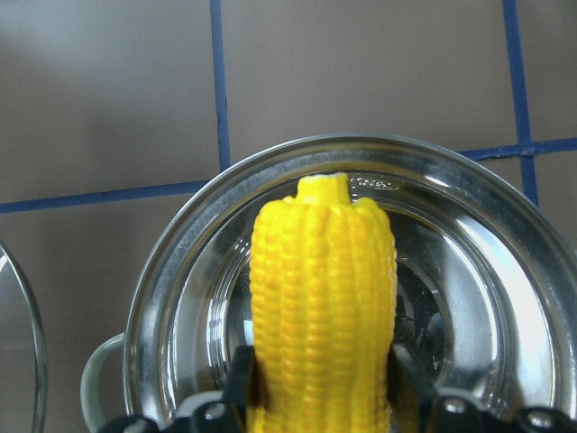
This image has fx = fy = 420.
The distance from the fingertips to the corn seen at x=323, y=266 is 0.056 metres.
